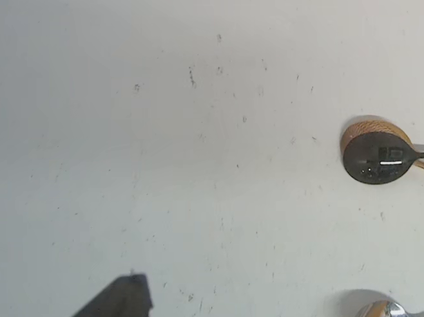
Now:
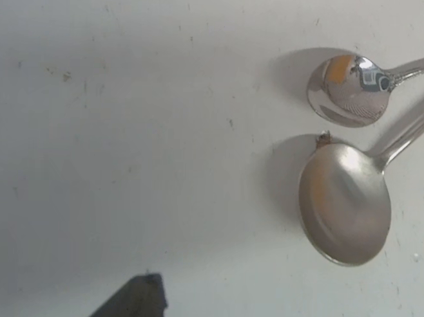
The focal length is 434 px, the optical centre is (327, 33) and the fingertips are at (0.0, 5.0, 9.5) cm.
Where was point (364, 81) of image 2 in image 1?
out of view
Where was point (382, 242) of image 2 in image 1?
out of view
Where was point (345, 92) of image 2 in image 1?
out of view
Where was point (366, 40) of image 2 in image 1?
[399, 286]
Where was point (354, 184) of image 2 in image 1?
out of view
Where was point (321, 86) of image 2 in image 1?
out of view
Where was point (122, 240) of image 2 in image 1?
out of view
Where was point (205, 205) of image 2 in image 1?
out of view
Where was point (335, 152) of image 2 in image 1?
out of view
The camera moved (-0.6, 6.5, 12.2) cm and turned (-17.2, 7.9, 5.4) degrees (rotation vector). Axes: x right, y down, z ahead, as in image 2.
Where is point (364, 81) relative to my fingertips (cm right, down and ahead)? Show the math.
Match in image 1: out of view, so can't triangulate
Depth ≈ 21.7 cm
Right of the camera = (x - centre x) * depth / focal length = (364 - 327) * 21.7 / 434 = 1.8 cm
Down from the camera = (y - centre y) * depth / focal length = (81 - 33) * 21.7 / 434 = 2.4 cm
From the fingertips = (right, down, depth) - fingertips = (1.8, 2.4, 21.7) - (0.0, 5.0, 9.5) = (1.8, -2.6, 12.2) cm
Would the fingertips close on that exact spot? no
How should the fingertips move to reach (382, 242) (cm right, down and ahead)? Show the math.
Match in image 1: out of view, so can't triangulate
Depth ≈ 20.0 cm
Right of the camera ≈ 2.5 cm
Down from the camera ≈ 9.0 cm
From the fingertips = (right, down, depth) - fingertips = (2.5, 9.0, 20.0) - (0.0, 5.0, 9.5) = (2.5, 4.0, 10.5) cm
Would the fingertips close on that exact spot? no
